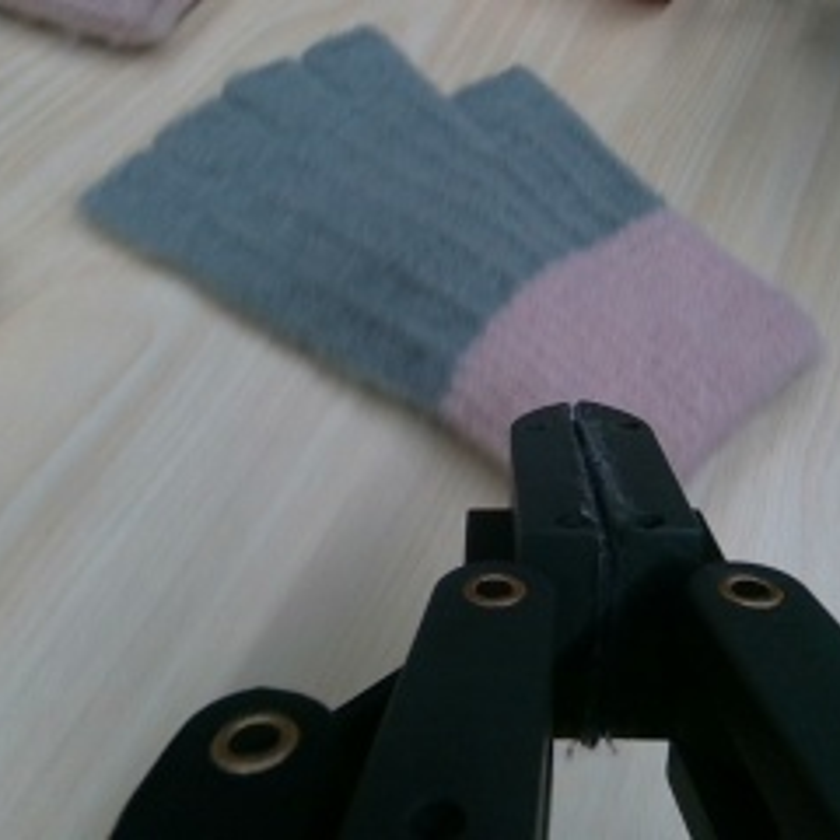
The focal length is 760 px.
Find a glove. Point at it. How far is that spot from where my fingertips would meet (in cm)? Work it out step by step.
Where the fingertips would meet: pixel (572, 470), depth ≈ 11.4 cm
Glove: pixel (467, 299), depth ≈ 18.3 cm
Ahead = object depth − fingertip depth = 18.3 − 11.4 = 6.9 cm
Right of the fingertips ≈ -1.9 cm
Down from the fingertips ≈ -3.7 cm
Total distance = √(ahead² + right² + down²) = √(6.9² + (-1.9)² + (-3.7)²) = 8.1 cm
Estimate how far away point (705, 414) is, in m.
0.180
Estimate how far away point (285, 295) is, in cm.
17.6
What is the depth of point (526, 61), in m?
0.231
